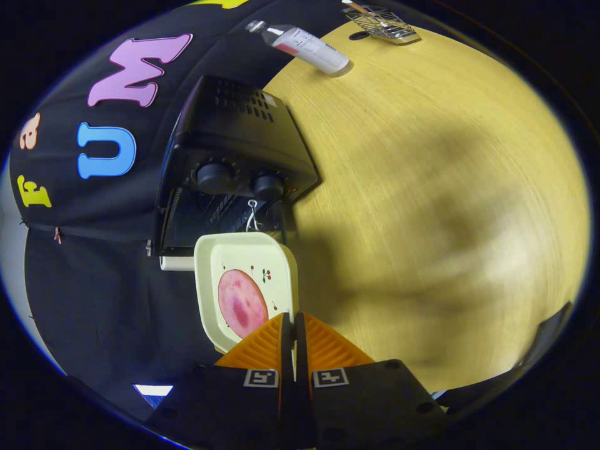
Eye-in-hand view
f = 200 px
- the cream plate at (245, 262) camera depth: 0.189 m
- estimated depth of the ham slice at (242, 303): 0.190 m
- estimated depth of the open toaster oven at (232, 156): 0.174 m
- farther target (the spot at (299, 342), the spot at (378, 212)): the spot at (378, 212)
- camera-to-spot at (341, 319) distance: 0.238 m
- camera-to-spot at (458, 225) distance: 0.145 m
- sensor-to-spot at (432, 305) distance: 0.155 m
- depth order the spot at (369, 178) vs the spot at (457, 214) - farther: the spot at (369, 178)
